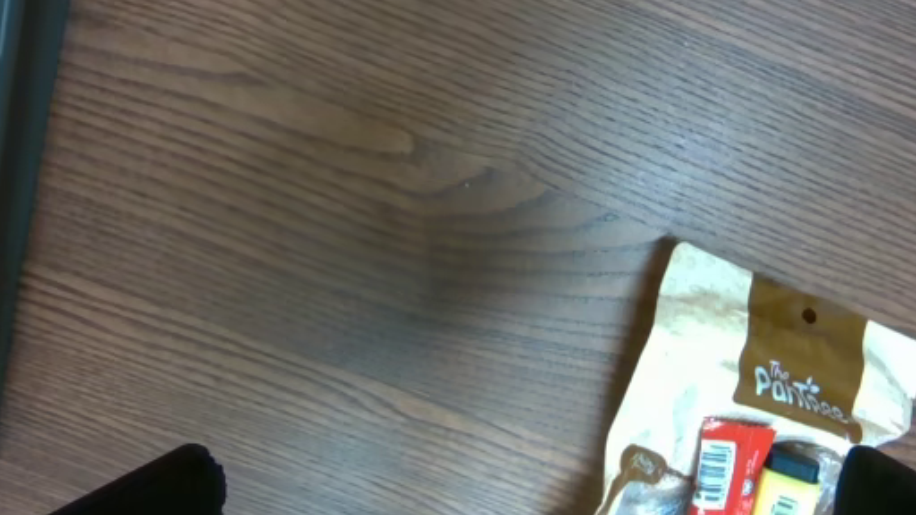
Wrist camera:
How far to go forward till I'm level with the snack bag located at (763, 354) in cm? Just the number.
14.8
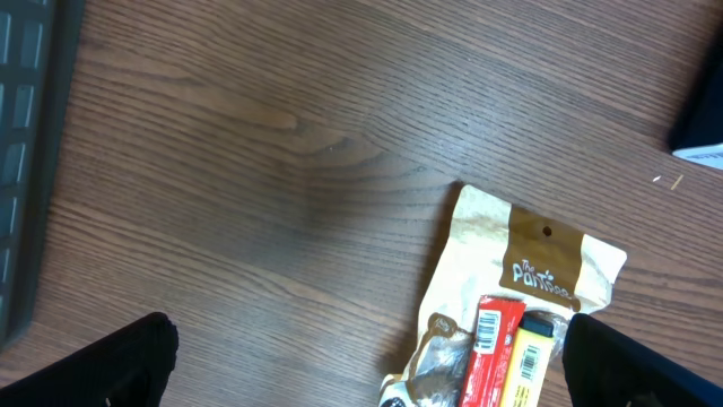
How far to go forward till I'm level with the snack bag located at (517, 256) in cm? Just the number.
14.8
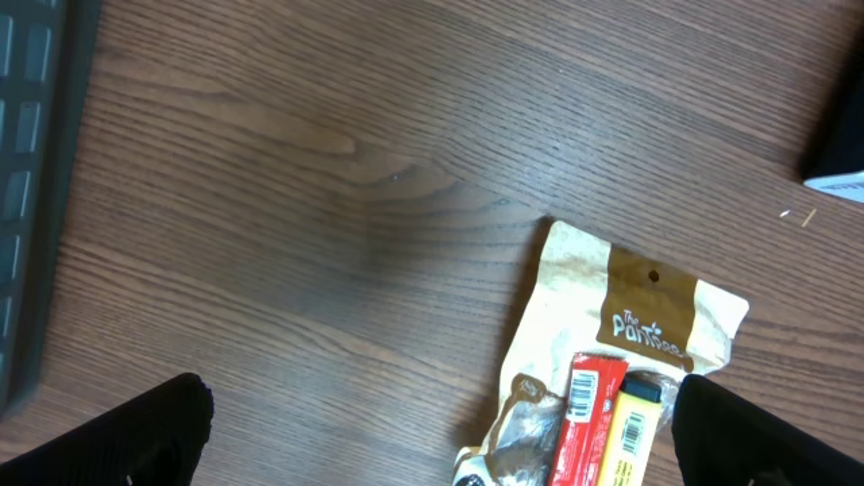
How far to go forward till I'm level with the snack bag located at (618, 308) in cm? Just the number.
14.7
